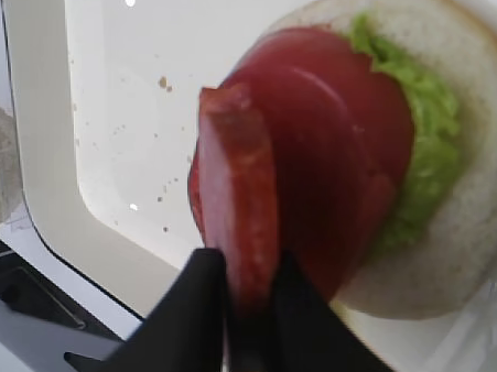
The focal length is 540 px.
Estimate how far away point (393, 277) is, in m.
0.139
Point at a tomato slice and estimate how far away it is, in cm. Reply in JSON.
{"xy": [337, 120], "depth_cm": 12.3}
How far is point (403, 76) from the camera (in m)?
0.118
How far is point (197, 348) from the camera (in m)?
0.081
